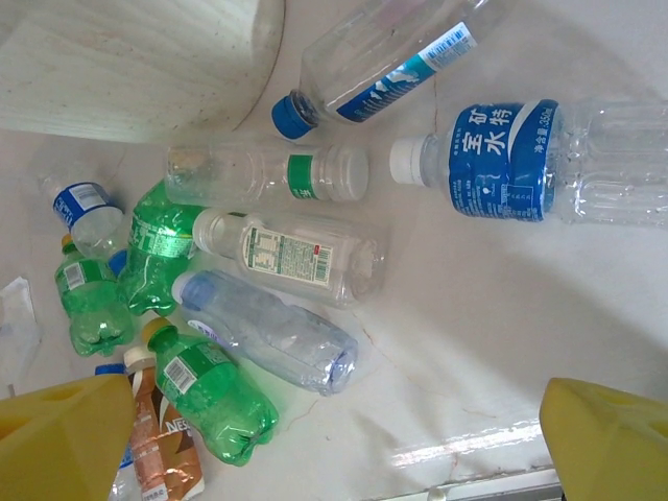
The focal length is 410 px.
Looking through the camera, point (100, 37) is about 23.3 centimetres away.
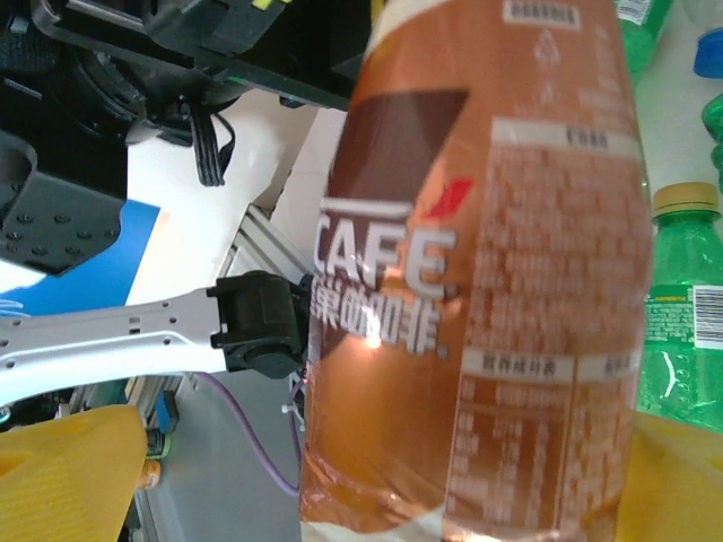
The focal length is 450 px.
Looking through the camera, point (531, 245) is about 6.2 centimetres away.
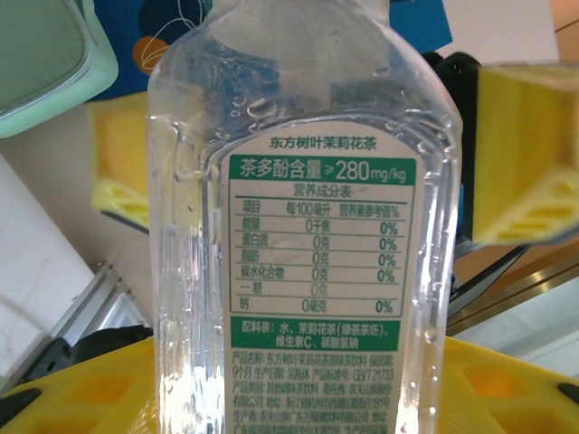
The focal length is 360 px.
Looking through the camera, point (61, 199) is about 60.8 centimetres away.
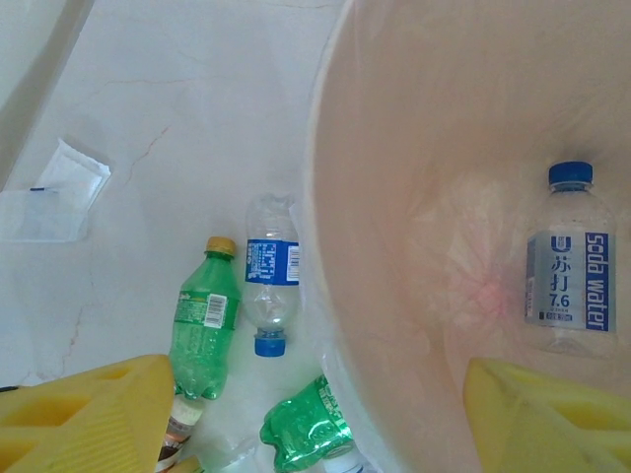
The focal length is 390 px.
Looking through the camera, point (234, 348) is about 41.0 centimetres away.
